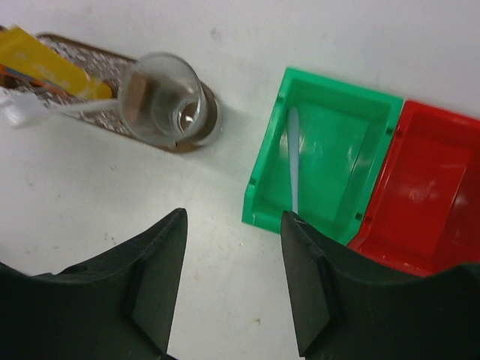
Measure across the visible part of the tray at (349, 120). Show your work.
Actual span ~ 11.7 cm
Edges: (263, 140), (375, 178)
Apparent span = sqrt((375 - 263)**2 + (178 - 140)**2) = 118 px
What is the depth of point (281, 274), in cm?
38.8
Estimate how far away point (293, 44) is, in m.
0.375
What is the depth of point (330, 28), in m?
0.366
